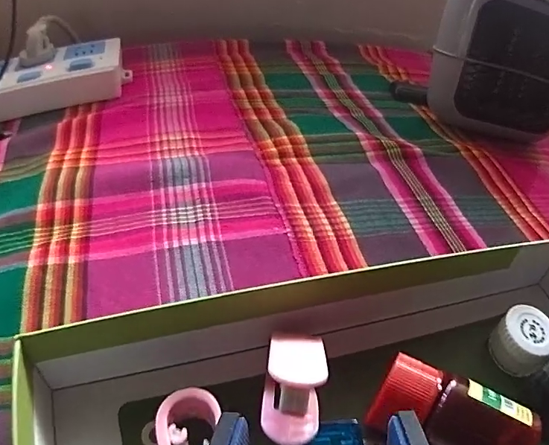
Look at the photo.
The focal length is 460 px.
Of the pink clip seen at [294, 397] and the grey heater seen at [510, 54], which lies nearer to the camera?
the pink clip
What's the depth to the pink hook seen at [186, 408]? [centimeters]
13.4 cm or so.
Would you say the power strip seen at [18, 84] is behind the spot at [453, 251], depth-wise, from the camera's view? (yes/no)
yes
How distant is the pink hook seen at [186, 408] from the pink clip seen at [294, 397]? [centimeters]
I get 3.5 cm.
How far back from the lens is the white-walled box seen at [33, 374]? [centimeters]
Close to 13.4 cm.
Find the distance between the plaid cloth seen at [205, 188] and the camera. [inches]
I'd say 9.6 in.
